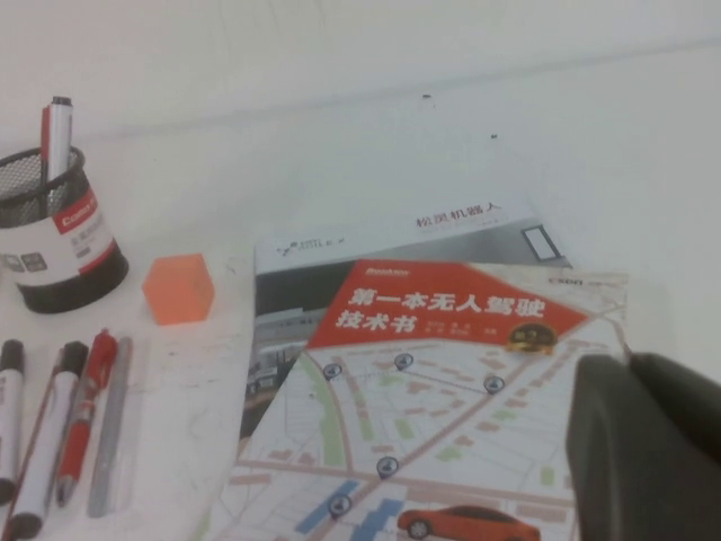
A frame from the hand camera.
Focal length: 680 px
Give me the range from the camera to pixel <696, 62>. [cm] around 68.7 centimeters
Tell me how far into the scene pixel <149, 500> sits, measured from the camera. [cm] around 35.6 centimeters
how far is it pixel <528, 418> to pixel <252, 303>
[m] around 0.224 meters
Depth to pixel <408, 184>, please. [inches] around 23.3 inches
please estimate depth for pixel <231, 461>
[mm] around 367 millimeters
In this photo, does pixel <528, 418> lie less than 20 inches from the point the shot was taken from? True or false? true
